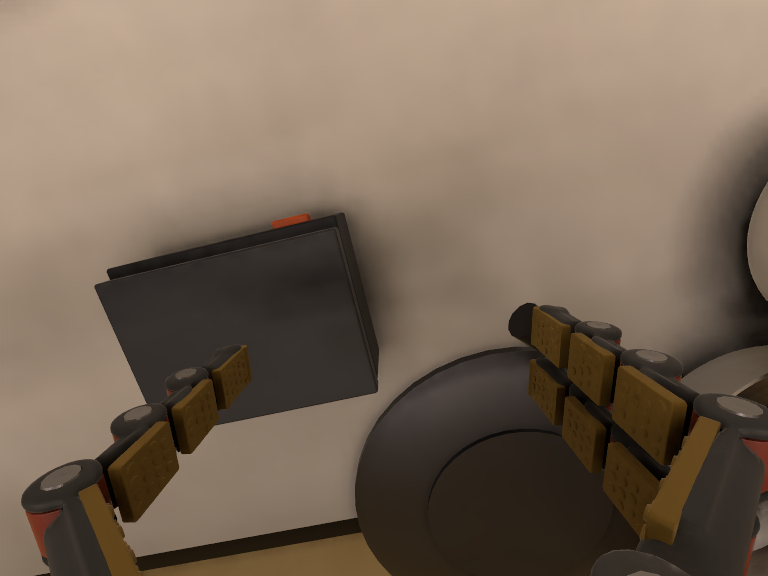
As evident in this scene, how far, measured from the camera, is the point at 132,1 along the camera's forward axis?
0.237 m

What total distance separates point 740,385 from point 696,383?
2.9cm

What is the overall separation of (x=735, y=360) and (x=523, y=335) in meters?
0.215

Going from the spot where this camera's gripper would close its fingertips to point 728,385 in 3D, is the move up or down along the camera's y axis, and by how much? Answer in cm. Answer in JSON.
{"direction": "down", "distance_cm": 3.8}

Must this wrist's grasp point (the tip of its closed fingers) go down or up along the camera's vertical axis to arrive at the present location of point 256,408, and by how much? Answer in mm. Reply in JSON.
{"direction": "down", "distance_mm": 51}

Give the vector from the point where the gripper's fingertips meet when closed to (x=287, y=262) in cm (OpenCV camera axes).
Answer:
(-6.2, -4.8, 5.0)

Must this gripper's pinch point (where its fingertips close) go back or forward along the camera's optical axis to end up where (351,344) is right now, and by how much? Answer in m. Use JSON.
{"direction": "forward", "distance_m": 0.063}

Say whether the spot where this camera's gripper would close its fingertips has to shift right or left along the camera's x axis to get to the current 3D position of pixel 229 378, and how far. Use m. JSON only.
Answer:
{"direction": "left", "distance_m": 0.067}

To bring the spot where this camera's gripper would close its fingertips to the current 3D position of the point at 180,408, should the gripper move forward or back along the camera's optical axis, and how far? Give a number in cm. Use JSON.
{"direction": "back", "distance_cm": 5.1}

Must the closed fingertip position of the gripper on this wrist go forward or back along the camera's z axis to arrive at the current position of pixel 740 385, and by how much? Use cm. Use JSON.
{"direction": "forward", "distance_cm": 7.9}

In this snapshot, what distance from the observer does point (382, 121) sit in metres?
0.254

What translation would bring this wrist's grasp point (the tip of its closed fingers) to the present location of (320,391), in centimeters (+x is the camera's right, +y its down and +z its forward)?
(-4.6, 3.8, 7.2)

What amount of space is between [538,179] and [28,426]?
49.5 centimetres

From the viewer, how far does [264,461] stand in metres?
0.329

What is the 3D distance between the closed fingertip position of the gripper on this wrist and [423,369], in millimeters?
146

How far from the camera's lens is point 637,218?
27.0 cm

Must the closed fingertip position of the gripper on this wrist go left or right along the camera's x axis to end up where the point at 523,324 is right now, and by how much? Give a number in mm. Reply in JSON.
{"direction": "right", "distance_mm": 76}

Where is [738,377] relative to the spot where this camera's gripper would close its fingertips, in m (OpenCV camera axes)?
(0.254, 0.032, 0.086)

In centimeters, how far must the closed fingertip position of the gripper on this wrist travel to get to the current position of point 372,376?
7.5

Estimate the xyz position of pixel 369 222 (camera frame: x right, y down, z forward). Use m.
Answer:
(-0.011, -0.051, 0.272)
